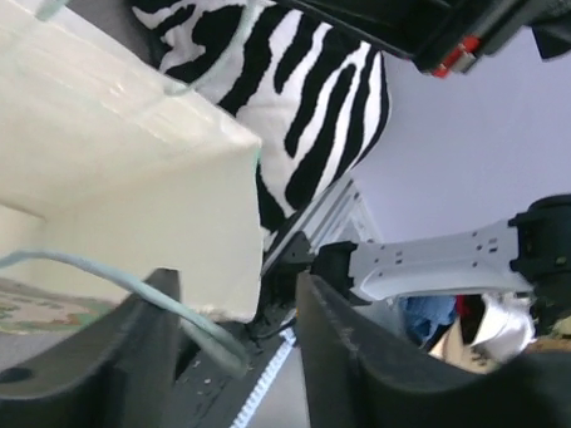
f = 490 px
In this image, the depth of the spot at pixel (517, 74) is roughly 75.2 centimeters.
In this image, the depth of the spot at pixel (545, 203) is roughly 49.2 centimeters.
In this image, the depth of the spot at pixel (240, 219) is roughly 29.9 centimeters.
